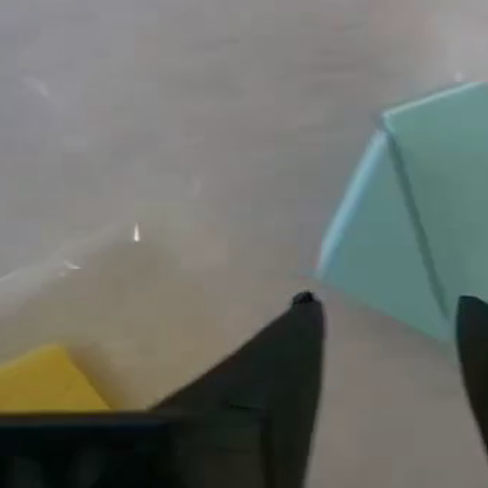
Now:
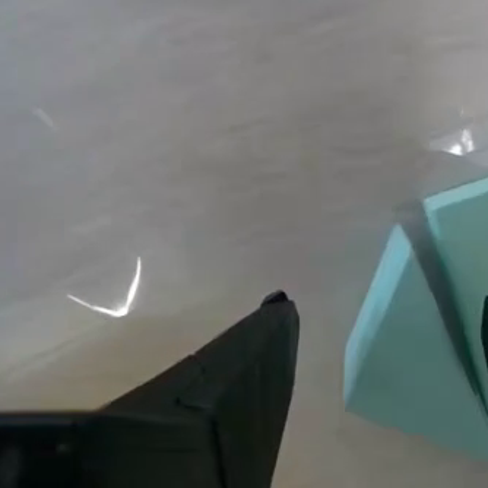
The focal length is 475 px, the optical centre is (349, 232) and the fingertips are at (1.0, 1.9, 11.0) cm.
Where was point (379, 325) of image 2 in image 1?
[350, 221]
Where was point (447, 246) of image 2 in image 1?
[404, 151]
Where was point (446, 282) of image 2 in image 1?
[403, 185]
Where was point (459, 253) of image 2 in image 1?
[415, 157]
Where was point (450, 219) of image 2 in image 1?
[405, 126]
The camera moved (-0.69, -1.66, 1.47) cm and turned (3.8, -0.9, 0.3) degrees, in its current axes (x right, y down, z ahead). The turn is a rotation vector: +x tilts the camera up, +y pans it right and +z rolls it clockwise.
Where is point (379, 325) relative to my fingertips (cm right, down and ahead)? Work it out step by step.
Same point in image 1: (350, 221)
Lens distortion: small
With the camera's turn undone = (350, 221) rotated by (-3.8, 0.9, -0.3) degrees = (357, 252)
Disparity in y = 252 - 325 = -73 px
Pixels from centre = 252 - 232 = 20 px
Depth = (focal length * move down - pixels from centre * move ahead) / disparity = (475 * (-1.66) - 20 * 1.47) / (-73) = (-788.5 - 29.4) / (-73) = -817.9 / (-73) = 11.2 cm
Right of the camera = (x - centre x) * depth / focal length = (379 - 349) * 11.2 / 475 = 0.7 cm
Down from the camera = (y - centre y) * depth / focal length = (325 - 232) * 11.2 / 475 = 2.2 cm
Offset = (right, down, depth) - fingertips = (0.7, 2.2, 11.2) - (1.0, 1.9, 11.0) = (-0.3, 0.3, 0.2) cm
If I closed now, would that point be between the fingertips? yes
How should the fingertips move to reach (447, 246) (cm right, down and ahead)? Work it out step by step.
Same point in image 1: (404, 151)
Lens distortion: small
With the camera's turn undone = (404, 151) rotated by (-3.8, 0.9, -0.3) degrees = (411, 183)
Disparity in y = 183 - 246 = -63 px
Pixels from centre = 183 - 232 = -49 px
Depth = (focal length * move down - pixels from centre * move ahead) / disparity = (475 * (-1.66) - (-49) * 1.47) / (-63) = (-788.5 - (-72.03)) / (-63) = -716.47 / (-63) = 11.4 cm
Right of the camera = (x - centre x) * depth / focal length = (447 - 349) * 11.4 / 475 = 2.4 cm
Down from the camera = (y - centre y) * depth / focal length = (246 - 232) * 11.4 / 475 = 0.3 cm
Offset = (right, down, depth) - fingertips = (2.4, 0.3, 11.4) - (1.0, 1.9, 11.0) = (1.4, -1.6, 0.4) cm
If I closed now, would that point be between the fingertips? maybe
